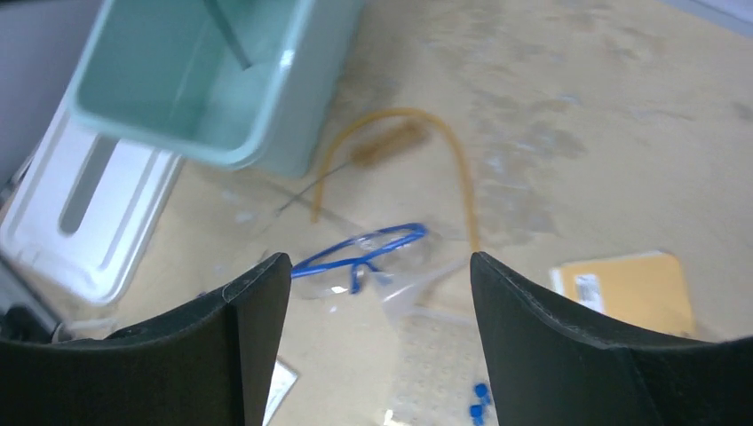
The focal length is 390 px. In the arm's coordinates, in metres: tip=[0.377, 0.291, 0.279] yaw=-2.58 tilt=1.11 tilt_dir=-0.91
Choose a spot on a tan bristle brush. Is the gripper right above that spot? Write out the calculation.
Tan bristle brush: pixel (406, 135)
Where the gripper would land: (433, 284)
Error right in the image ≈ -0.025 m
Error up in the image ≈ 0.166 m
Image right, in the arm's axes = (cos(yaw), sin(yaw)) = (cos(-2.58), sin(-2.58)) = (-0.846, -0.533)
Image up, in the arm's axes = (-sin(yaw), cos(yaw)) = (0.533, -0.846)
Move = error right × image right + error up × image up = -0.025 × (-0.846, -0.533) + 0.166 × (0.533, -0.846) = (0.110, -0.127) m
New position = tip + move = (0.377, 0.291) + (0.110, -0.127) = (0.487, 0.164) m
Length of the move = √(0.110² + (-0.127)²) = 0.168 m
Lined up (within 0.02 m)? 0.168 ≥ 0.02, so no
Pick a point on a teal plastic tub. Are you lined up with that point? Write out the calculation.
Teal plastic tub: pixel (165, 92)
Where the gripper would land: (433, 284)
Error right in the image ≈ -0.292 m
Error up in the image ≈ 0.217 m
Image right, in the arm's axes = (cos(yaw), sin(yaw)) = (cos(-2.58), sin(-2.58)) = (-0.846, -0.533)
Image up, in the arm's axes = (-sin(yaw), cos(yaw)) = (0.533, -0.846)
Move = error right × image right + error up × image up = -0.292 × (-0.846, -0.533) + 0.217 × (0.533, -0.846) = (0.363, -0.028) m
New position = tip + move = (0.377, 0.291) + (0.363, -0.028) = (0.740, 0.263) m
Length of the move = √(0.363² + (-0.028)²) = 0.364 m
Lined up (within 0.02 m)? 0.364 ≥ 0.02, so no
